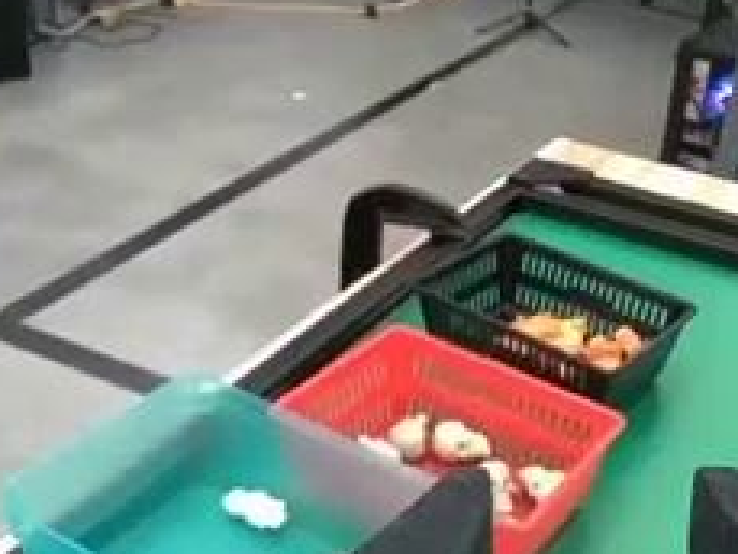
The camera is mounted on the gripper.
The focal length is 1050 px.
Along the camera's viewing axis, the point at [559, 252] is 28.2 in out.
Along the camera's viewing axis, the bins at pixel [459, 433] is 22.9 in out.
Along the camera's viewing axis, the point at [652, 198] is 35.9 in out.
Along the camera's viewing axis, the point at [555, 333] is 26.6 in out.
